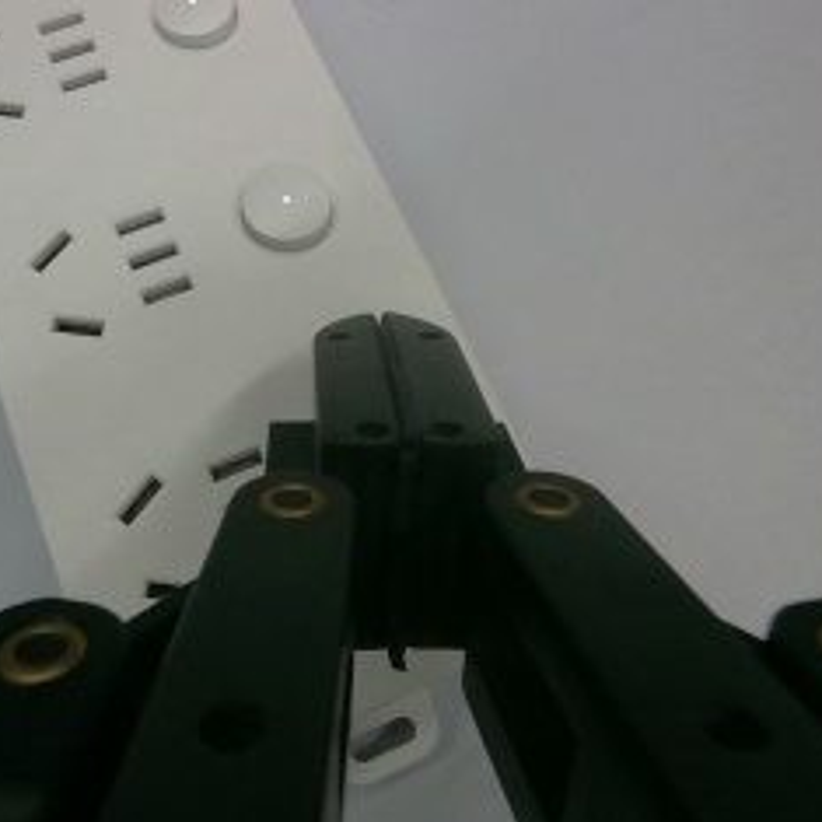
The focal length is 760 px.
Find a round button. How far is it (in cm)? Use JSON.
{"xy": [285, 204], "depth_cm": 12.1}
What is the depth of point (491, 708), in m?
0.079
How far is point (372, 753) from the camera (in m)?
0.122
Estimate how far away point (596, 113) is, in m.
0.165
